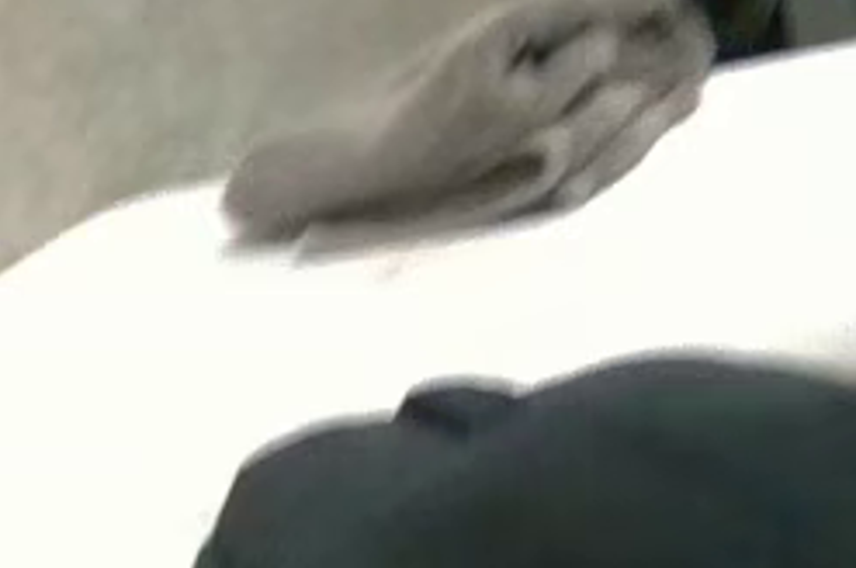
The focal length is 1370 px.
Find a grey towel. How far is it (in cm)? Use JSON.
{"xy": [538, 105], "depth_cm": 59.6}
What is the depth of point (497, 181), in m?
0.627
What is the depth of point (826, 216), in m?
0.514
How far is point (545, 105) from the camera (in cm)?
60.0
